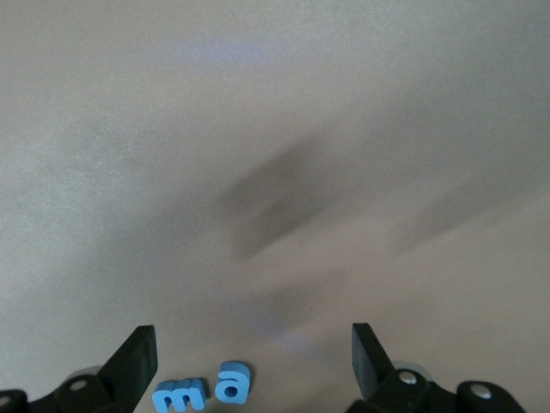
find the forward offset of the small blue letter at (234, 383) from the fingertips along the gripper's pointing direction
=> around 2.5 in
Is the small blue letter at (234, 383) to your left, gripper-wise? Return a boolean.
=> true
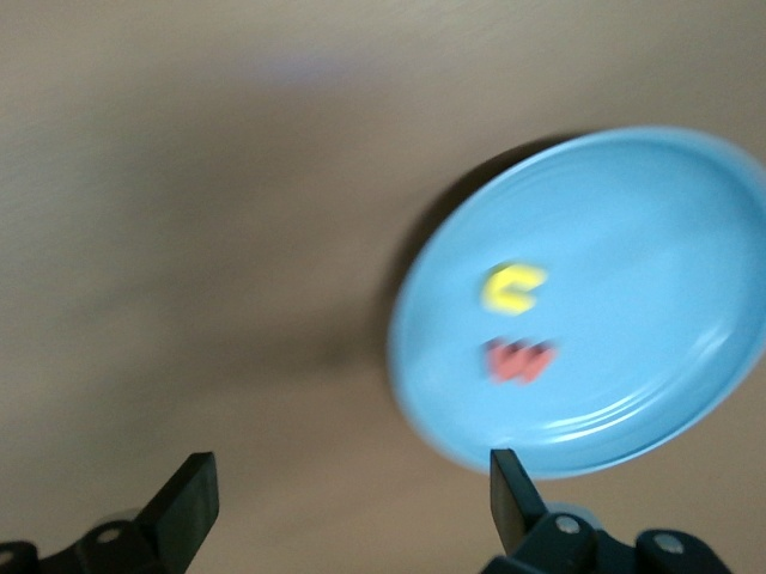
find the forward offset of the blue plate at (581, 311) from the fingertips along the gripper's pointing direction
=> around 3.4 in
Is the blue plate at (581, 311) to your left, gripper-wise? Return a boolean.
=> false
